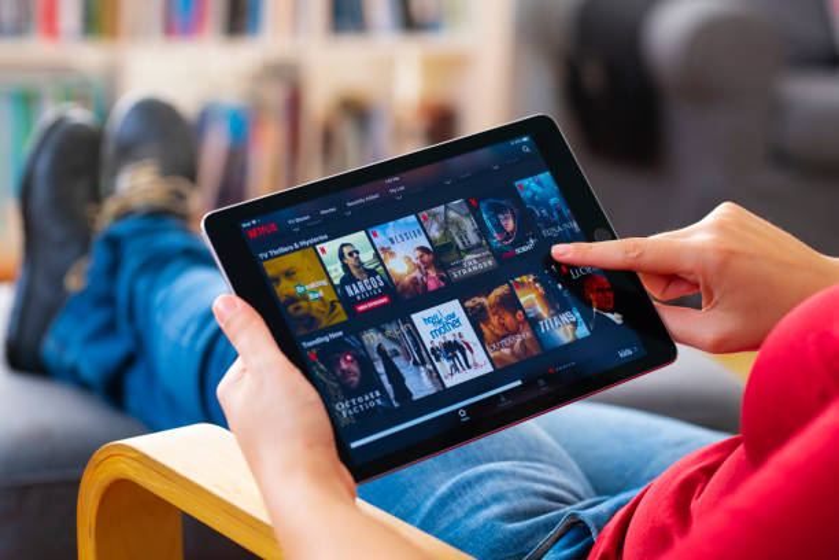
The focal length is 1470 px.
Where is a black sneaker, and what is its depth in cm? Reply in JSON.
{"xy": [52, 225], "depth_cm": 144.0}
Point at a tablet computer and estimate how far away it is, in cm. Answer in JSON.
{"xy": [442, 293], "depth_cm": 90.6}
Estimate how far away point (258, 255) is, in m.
0.874
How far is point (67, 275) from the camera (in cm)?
142.1
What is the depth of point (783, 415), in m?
0.746
